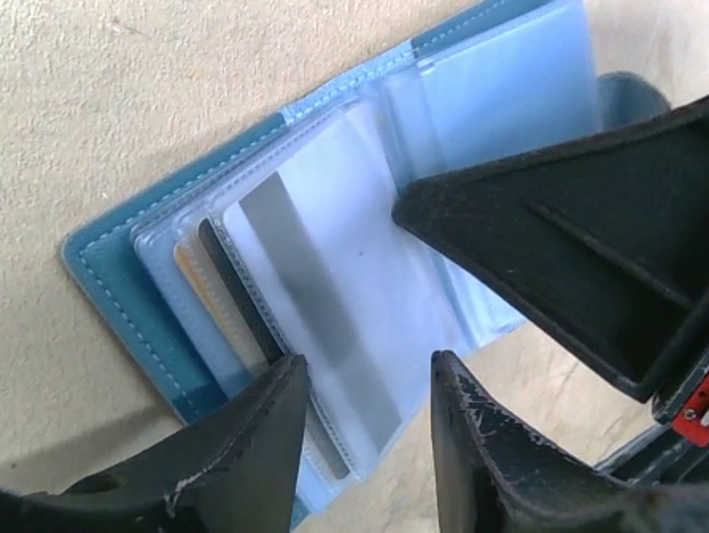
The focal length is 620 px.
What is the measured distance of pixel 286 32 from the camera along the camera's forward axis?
0.148m

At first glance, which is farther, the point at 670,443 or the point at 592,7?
the point at 670,443

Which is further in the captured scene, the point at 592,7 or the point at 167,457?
the point at 592,7

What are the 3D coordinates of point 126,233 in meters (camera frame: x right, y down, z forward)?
(-0.047, -0.007, 0.130)

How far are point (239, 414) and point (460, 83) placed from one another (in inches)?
4.45

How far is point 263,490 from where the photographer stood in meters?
0.097

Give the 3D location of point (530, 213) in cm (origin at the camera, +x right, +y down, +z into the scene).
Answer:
(4.3, -1.3, 14.9)

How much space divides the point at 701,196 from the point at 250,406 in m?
0.103

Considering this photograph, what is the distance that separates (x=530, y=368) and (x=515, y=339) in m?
0.019

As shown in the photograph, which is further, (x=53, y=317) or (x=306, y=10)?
(x=306, y=10)

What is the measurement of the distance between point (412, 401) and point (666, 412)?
0.258 feet

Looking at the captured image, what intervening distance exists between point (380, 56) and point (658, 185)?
78mm

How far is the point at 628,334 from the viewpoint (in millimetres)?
139

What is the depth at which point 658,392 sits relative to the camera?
13.1 cm

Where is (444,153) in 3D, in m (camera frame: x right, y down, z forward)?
(0.026, -0.032, 0.175)

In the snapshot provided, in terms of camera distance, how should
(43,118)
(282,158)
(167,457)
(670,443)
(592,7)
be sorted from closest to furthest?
1. (167,457)
2. (43,118)
3. (282,158)
4. (592,7)
5. (670,443)

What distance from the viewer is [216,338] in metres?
0.139

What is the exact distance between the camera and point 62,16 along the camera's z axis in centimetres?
11.9

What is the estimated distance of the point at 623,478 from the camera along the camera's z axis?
32.2 cm

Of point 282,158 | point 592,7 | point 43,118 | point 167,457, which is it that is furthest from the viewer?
point 592,7

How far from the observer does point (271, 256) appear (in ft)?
0.466

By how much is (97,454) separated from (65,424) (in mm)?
11

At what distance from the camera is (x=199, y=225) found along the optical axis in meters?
0.131
